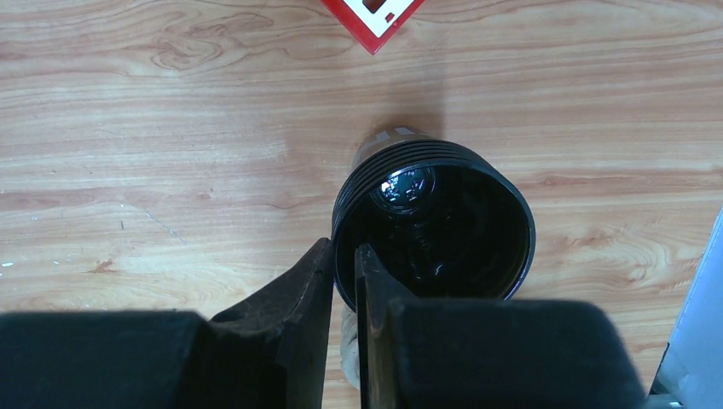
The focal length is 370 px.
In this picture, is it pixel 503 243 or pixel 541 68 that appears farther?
pixel 541 68

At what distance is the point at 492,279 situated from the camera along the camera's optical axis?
0.17 m

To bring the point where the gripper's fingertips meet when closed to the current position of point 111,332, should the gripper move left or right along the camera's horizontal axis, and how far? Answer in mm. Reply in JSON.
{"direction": "left", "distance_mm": 17}

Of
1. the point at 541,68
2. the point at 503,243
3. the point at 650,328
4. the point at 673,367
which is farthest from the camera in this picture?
the point at 673,367

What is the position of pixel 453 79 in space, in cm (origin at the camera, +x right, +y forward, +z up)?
(6.4, 24.7, 8.3)

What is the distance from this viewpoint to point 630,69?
9.75 inches

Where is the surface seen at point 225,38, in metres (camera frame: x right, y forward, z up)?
(-0.084, 0.232, 0.104)

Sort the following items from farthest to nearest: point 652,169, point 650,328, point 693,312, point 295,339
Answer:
point 693,312 > point 650,328 > point 652,169 > point 295,339

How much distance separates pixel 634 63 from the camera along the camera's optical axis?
0.809 ft

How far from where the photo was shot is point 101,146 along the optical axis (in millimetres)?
257

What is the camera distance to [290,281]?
9.8cm

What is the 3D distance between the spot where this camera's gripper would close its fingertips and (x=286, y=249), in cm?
15.8

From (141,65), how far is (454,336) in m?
0.27

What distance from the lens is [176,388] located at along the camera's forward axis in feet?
0.11

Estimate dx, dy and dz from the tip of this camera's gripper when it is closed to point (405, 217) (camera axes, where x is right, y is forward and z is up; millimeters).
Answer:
(35, 77, 9)

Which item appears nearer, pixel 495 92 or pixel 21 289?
pixel 495 92

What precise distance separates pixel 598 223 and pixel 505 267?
18.1 centimetres

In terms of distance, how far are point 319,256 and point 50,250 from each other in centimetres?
28.8

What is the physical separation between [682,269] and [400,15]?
1.086ft

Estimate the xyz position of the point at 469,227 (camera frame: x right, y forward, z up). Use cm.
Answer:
(6.0, 19.6, -1.3)

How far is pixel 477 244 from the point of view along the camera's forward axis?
0.616 ft

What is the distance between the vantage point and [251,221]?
0.28m

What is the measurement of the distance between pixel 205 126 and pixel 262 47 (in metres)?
0.07

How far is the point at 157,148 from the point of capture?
0.26 meters

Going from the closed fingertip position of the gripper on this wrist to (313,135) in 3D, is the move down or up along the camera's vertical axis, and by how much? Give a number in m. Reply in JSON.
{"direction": "up", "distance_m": 0.066}

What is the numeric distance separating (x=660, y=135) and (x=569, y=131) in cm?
7.0

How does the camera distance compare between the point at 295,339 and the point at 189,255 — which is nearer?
the point at 295,339
